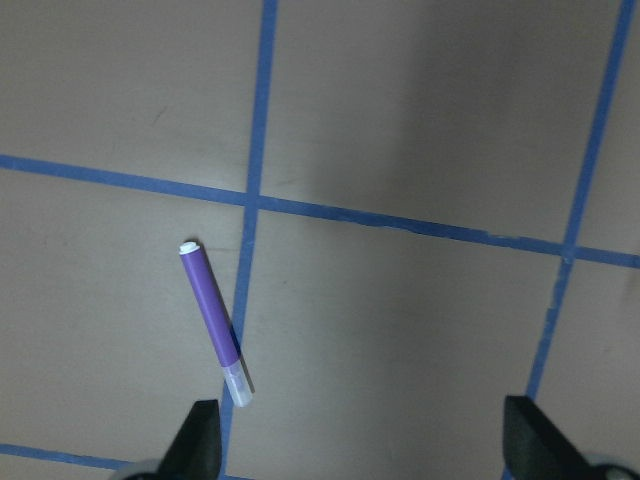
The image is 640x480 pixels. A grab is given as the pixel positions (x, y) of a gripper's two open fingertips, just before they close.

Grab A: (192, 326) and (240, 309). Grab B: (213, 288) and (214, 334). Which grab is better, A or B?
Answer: A

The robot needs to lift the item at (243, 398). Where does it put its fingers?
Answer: [[195, 329], [241, 317]]

